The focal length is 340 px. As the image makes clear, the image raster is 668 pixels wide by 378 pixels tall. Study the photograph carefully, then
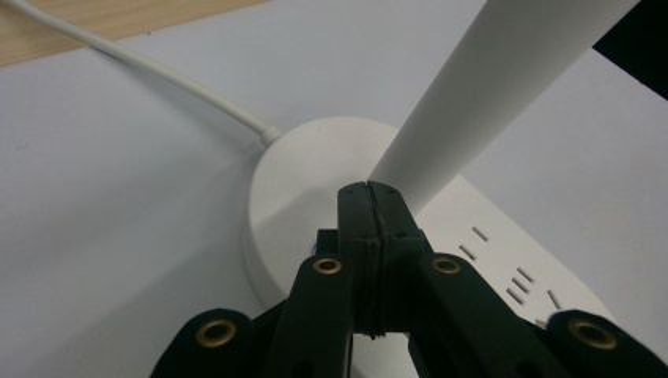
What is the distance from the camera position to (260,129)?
16.0cm

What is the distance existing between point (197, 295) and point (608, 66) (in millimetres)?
445

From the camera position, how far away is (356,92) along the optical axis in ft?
0.71

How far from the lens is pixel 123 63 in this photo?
0.17m

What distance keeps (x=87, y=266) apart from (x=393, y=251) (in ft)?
0.37

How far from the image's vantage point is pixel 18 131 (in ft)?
0.46

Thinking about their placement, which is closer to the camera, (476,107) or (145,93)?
(476,107)

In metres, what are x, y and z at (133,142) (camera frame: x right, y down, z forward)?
(-0.091, -0.021, 0.153)

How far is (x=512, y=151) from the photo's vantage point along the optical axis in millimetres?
232

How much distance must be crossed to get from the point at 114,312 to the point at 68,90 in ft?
0.36

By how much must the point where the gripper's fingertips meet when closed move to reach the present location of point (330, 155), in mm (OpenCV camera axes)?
(-11, -22, 29)

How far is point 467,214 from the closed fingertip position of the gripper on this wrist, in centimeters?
5.9

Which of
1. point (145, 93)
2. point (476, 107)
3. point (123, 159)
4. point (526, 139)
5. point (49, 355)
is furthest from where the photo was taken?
point (526, 139)

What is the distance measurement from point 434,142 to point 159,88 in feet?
0.48

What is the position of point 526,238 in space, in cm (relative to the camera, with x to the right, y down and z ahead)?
(8.6, 2.2, 15.1)

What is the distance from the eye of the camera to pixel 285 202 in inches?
4.95

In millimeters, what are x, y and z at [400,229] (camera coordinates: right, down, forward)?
(15, 9, 78)

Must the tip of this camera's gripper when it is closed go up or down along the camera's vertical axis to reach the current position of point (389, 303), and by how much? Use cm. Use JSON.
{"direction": "down", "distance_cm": 1.8}

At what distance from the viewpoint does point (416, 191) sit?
0.301 feet

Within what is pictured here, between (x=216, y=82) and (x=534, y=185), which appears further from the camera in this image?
(x=534, y=185)

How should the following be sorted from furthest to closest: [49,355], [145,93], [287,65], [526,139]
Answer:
[526,139]
[287,65]
[145,93]
[49,355]

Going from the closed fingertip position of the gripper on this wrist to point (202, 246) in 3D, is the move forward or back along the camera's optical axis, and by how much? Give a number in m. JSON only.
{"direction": "forward", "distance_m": 0.024}

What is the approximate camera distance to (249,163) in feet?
0.54

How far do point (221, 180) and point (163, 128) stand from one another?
3.9cm

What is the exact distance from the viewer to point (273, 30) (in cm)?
22.5

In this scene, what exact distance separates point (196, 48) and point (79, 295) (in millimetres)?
143

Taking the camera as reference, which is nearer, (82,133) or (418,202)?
(418,202)
